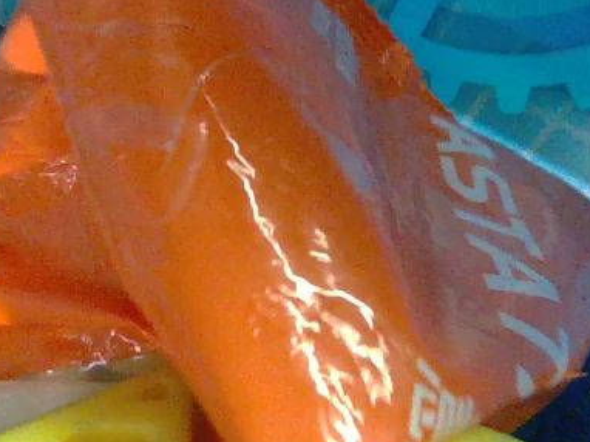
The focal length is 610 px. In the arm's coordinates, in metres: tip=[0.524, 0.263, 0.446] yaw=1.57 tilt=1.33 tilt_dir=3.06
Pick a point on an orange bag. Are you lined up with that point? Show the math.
Orange bag: at (360, 277)
Spot straight below the gripper: (239, 391)
Error right in the image ≈ 0.002 m
Error up in the image ≈ -0.007 m, after correcting for the viewing angle (in raw pixels, the point is above the landing spot)
Image right, in the arm's axes = (cos(yaw), sin(yaw)) = (cos(1.57), sin(1.57)) = (0.001, 1.000)
Image up, in the arm's axes = (-sin(yaw), cos(yaw)) = (-1.000, 0.001)
Move = error right × image right + error up × image up = 0.002 × (0.001, 1.000) + (-0.007) × (-1.000, 0.001) = (0.007, 0.002) m
Goal = tip + move = (0.524, 0.263) + (0.007, 0.002) = (0.531, 0.265) m
Distance to move = √(0.007² + 0.002²) = 0.007 m
Lined up (within 0.02 m)? 0.007 < 0.02, so yes
